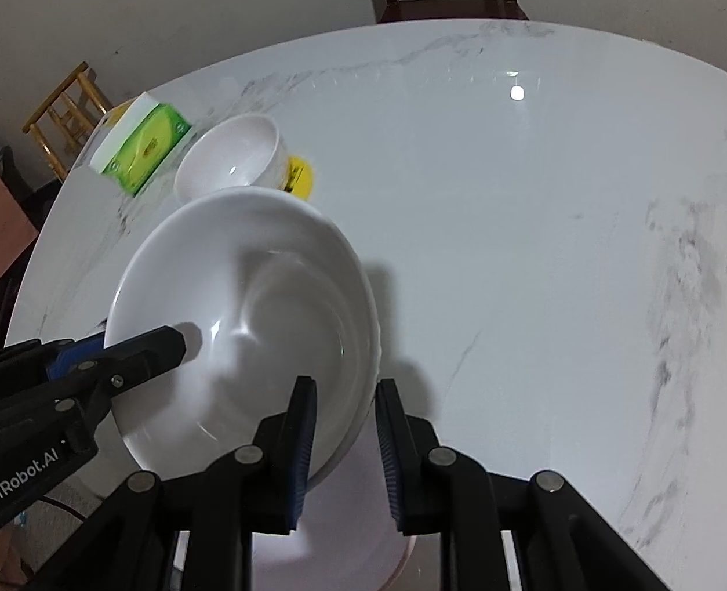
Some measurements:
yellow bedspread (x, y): no yellow bedspread in this image
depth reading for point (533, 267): 9.7 inches
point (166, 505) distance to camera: 2.4 inches
